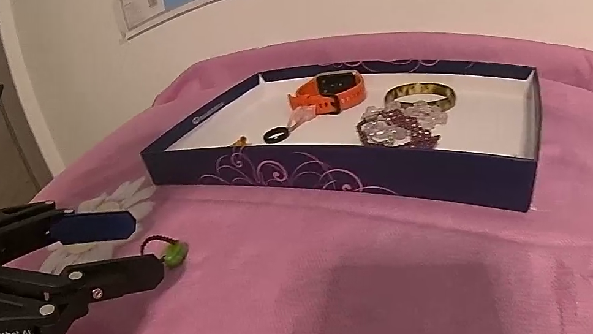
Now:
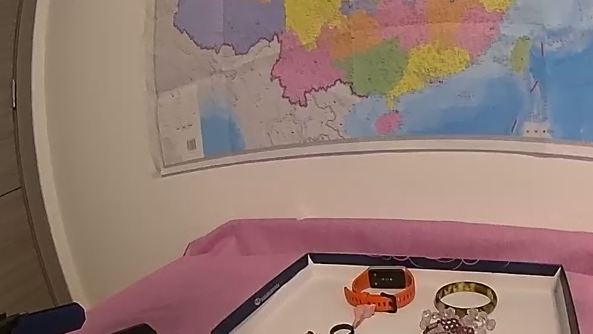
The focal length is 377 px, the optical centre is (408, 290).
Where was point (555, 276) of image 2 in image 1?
[528, 79]
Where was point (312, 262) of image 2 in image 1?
[263, 81]
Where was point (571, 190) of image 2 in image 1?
[553, 2]
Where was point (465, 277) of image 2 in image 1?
[422, 78]
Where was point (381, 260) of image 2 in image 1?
[332, 67]
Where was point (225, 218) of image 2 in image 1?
[189, 64]
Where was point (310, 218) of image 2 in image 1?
[271, 45]
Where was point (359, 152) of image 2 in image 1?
out of view
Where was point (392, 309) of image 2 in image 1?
[336, 111]
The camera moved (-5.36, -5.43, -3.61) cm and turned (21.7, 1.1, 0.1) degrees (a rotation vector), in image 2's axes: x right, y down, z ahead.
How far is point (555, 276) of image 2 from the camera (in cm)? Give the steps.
In image 1: (528, 79)
Lens distortion: too large to triangulate
Depth by eye: about 38.1 cm
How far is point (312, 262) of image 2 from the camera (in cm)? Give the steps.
In image 1: (263, 81)
Lens distortion: too large to triangulate
Depth by eye: about 45.4 cm
